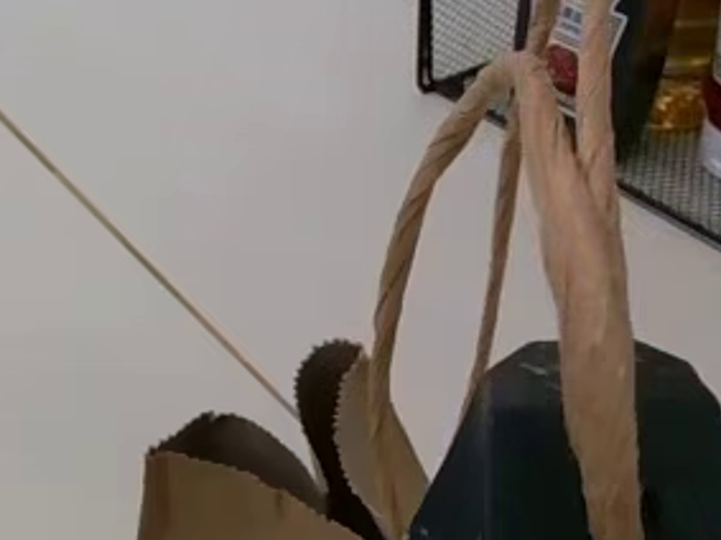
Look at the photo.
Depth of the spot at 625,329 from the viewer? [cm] The spot at 625,329 sits about 6.6 cm away.
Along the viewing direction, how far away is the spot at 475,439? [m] About 0.069 m from the camera.
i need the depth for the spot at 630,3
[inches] About 17.9 in.
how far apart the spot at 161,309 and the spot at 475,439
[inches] Around 14.2 in.
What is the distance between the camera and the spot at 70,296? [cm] Around 42.9 cm.
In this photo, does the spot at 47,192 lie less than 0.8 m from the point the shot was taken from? yes
